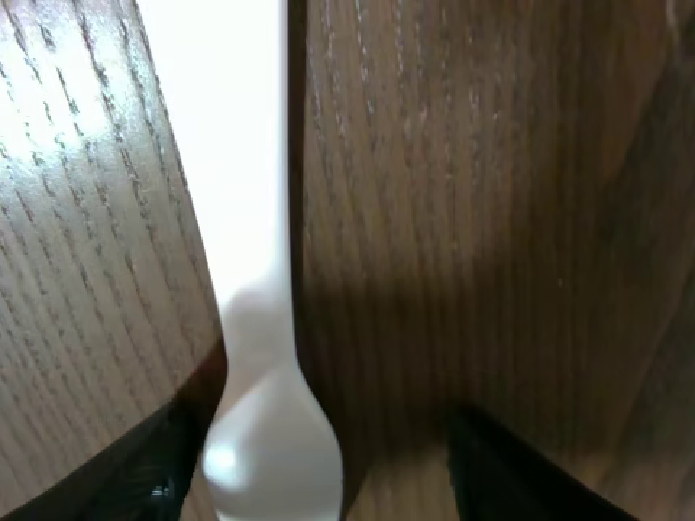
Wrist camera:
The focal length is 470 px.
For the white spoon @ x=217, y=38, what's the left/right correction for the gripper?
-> left: 13 millimetres
